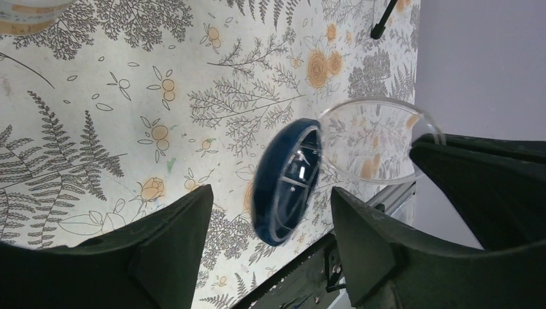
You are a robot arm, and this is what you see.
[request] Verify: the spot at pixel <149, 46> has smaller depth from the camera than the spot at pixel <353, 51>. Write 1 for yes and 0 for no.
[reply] 1
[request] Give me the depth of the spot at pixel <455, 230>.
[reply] 26.4 inches.
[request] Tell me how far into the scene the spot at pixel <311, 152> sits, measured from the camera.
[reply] 6.4 inches.
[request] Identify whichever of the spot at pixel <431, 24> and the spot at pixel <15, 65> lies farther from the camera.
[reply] The spot at pixel <431, 24>.
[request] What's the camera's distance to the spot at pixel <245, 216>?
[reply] 11.4 inches.
